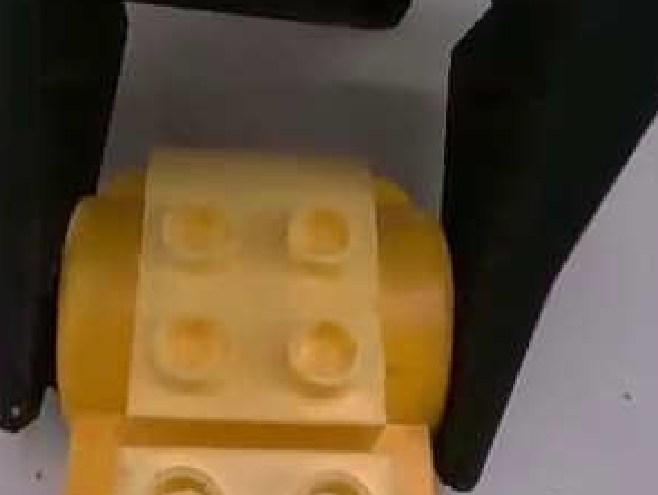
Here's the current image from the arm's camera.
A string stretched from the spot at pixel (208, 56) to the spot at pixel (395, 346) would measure 8.7 centimeters.
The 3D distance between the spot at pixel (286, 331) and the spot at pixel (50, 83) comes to 4.3 centimeters.
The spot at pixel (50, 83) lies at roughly 10.6 centimeters from the camera.
